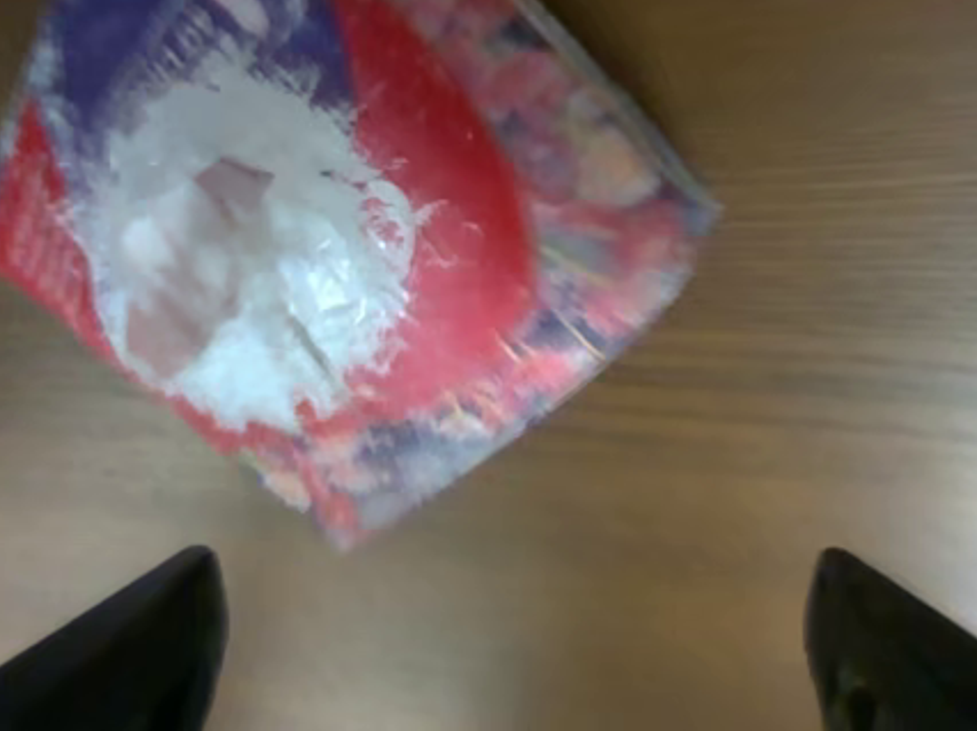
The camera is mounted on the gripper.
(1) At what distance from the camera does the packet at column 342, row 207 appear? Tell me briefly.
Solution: Approximately 0.132 metres.
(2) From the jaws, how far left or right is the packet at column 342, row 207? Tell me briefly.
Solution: Something like 0.029 metres to the left.
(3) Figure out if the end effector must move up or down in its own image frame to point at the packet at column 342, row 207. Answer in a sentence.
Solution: The gripper should go up.
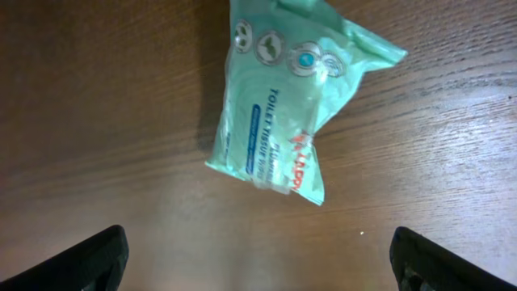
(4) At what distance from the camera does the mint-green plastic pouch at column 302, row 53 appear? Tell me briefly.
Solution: Approximately 0.104 metres.
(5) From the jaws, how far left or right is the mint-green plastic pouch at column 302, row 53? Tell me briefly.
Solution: Something like 0.018 metres to the right.
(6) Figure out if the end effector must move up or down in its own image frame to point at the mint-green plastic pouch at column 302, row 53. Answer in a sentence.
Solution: The gripper should go up.
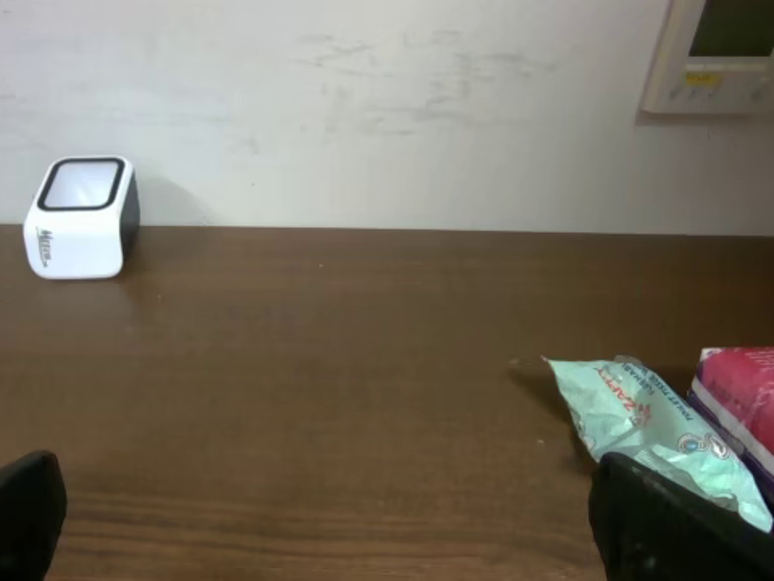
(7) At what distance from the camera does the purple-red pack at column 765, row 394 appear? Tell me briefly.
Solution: Approximately 0.295 metres.
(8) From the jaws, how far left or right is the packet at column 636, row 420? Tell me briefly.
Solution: Something like 0.179 metres to the right.
